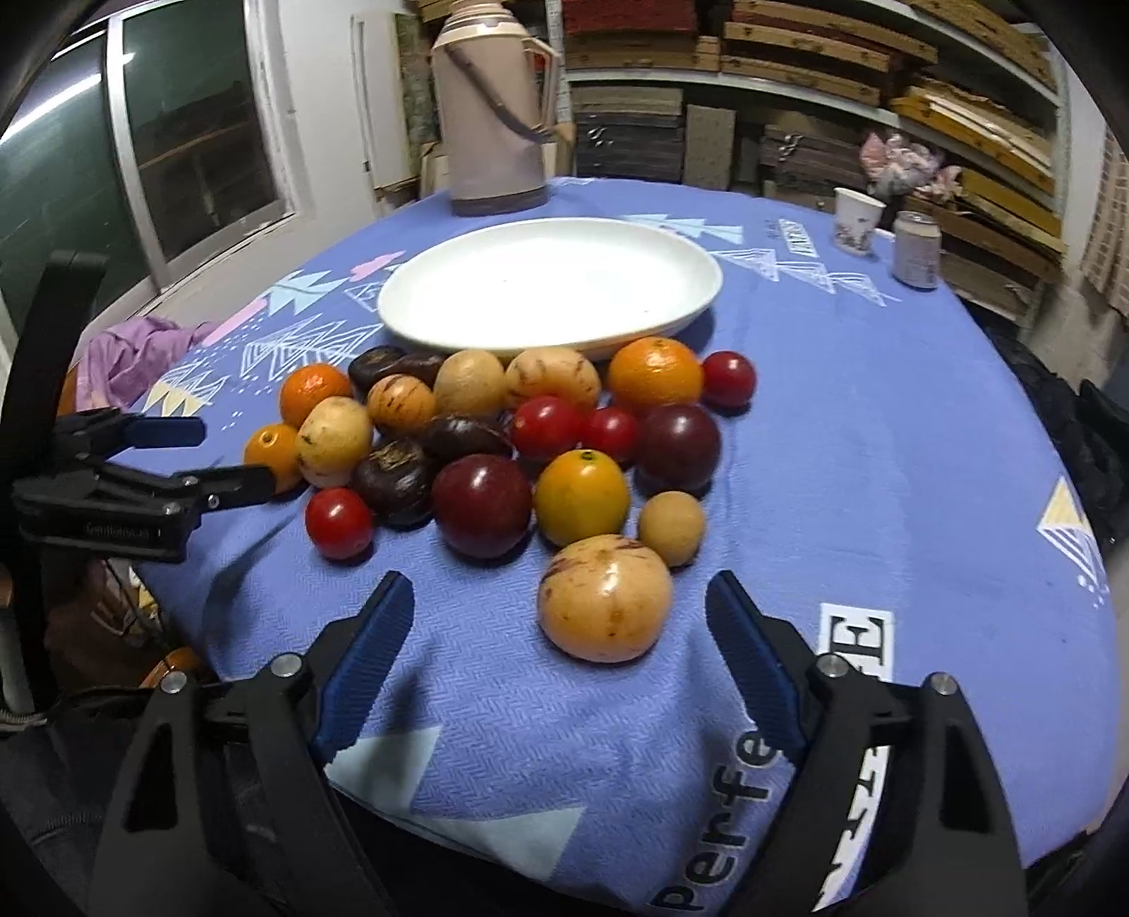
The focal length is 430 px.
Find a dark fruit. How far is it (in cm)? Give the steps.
Position in the image: (480, 498)
Opposite edges: (482, 455), (482, 559)
Apparent size = 559 − 455 = 104 px
Real size ≈ 3.9 cm
Distance = focal length × real size ÷ apparent size = 430 × 3.9 ÷ 104 = 16.1 cm
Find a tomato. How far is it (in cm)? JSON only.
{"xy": [339, 520], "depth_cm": 15.8}
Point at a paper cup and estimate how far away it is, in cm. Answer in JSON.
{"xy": [856, 211], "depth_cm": 38.9}
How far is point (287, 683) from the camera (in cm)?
6.3
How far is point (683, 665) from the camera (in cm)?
13.3
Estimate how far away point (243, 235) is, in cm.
101.8
